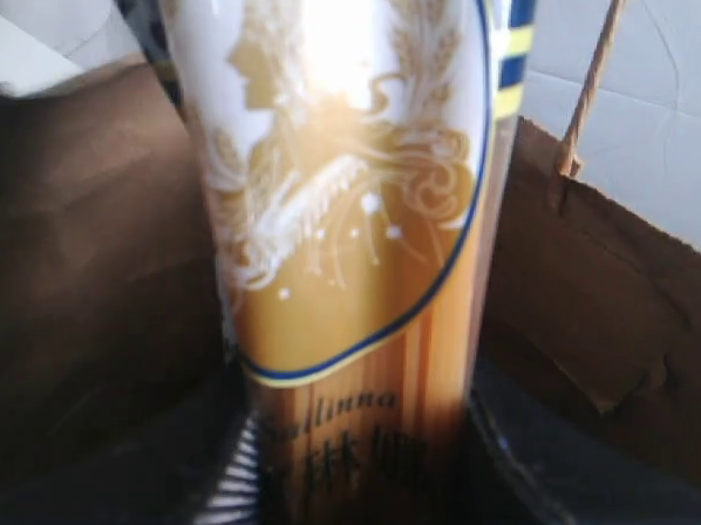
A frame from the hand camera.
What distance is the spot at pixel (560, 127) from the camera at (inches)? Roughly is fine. About 25 in.
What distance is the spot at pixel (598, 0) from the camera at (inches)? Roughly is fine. About 22 in.
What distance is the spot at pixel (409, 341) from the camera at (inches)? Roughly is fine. About 3 in.
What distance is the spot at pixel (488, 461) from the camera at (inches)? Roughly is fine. About 3 in.
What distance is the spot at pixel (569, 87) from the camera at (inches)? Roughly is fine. About 24 in.
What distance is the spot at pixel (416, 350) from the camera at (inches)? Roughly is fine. About 3 in.
